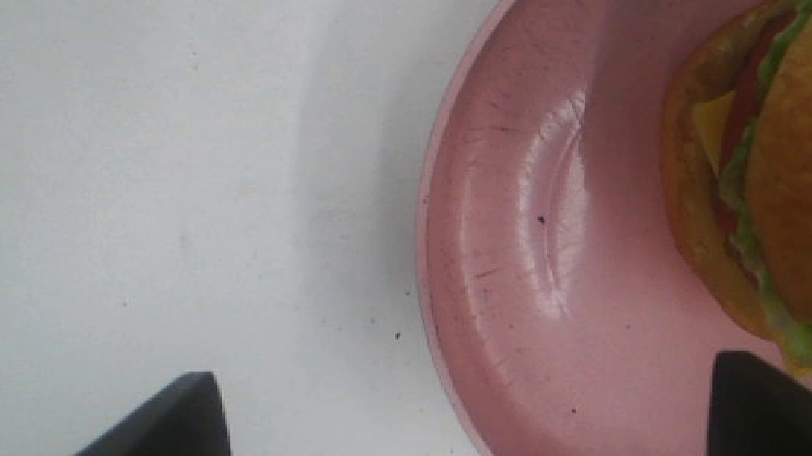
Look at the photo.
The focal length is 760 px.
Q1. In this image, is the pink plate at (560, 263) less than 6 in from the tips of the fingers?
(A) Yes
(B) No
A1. A

